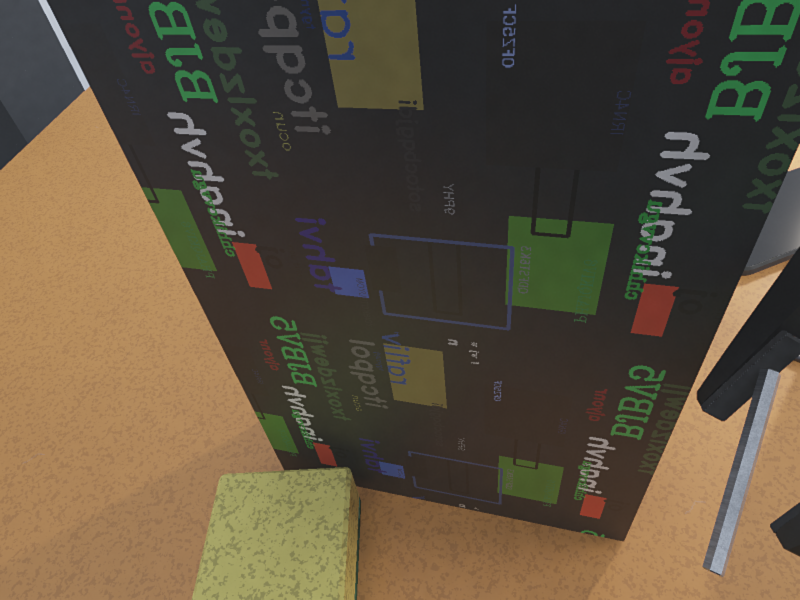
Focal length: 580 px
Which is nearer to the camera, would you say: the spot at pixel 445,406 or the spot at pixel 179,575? The spot at pixel 445,406
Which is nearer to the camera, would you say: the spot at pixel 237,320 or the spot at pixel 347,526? The spot at pixel 237,320
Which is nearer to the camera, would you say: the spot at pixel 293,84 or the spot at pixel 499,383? The spot at pixel 293,84
